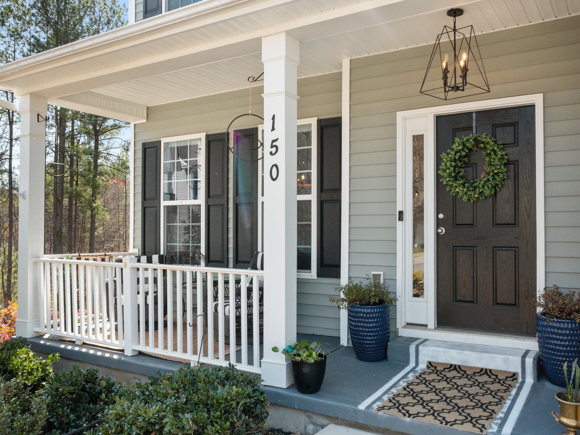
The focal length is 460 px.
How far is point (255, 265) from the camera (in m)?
5.023
